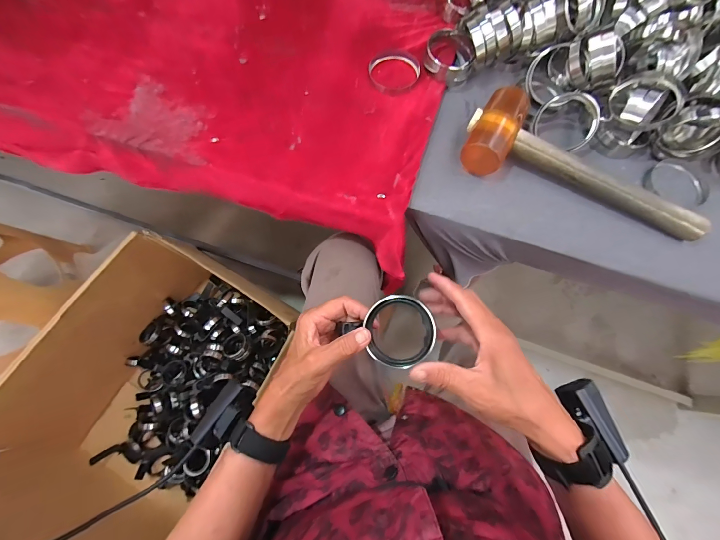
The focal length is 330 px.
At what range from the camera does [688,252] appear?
0.71 m

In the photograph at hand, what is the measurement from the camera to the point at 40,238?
0.95m

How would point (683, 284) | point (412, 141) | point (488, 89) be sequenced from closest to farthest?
1. point (412, 141)
2. point (488, 89)
3. point (683, 284)

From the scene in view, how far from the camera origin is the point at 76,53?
0.49 m

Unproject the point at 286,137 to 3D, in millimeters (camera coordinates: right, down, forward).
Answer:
(-99, -180, 442)

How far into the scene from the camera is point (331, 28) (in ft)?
1.59

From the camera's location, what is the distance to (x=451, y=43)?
476 mm

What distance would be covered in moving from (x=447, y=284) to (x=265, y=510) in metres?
0.32

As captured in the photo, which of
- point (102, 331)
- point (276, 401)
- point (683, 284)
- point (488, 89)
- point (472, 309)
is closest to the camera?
point (472, 309)

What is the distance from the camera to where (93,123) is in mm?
454

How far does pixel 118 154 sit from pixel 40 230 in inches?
42.66

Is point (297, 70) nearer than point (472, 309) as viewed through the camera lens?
No

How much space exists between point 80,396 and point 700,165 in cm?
140.4

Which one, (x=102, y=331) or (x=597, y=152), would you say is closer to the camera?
(x=597, y=152)

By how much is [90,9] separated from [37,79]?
148 mm

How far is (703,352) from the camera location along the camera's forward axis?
0.56 metres

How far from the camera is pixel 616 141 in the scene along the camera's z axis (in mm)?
422

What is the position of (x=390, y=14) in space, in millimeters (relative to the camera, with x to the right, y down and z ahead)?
(47, -391, 499)

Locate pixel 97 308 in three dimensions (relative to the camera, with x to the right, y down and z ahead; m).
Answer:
(-0.669, 0.098, 0.829)

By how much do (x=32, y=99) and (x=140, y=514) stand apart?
36.89 inches

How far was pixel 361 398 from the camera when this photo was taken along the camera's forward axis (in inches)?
18.08

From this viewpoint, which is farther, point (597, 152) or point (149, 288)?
point (149, 288)

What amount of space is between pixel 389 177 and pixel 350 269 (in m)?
0.14
